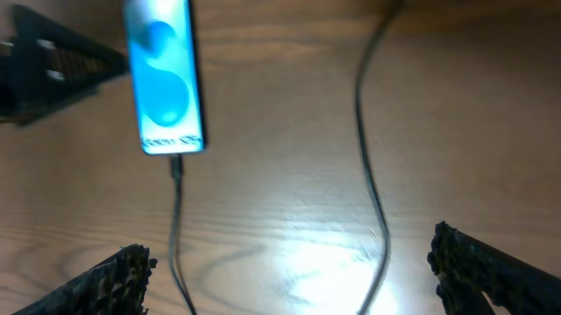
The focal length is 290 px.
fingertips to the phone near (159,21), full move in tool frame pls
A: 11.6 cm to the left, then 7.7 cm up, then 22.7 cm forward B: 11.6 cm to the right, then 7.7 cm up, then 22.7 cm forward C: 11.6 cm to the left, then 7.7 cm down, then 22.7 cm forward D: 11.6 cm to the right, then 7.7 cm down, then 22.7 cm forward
A: 11.6 cm to the left, then 7.7 cm up, then 22.7 cm forward
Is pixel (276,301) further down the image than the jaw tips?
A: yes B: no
A: yes
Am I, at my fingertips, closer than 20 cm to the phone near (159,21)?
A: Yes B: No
B: No
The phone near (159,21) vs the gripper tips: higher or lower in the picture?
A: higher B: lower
A: higher
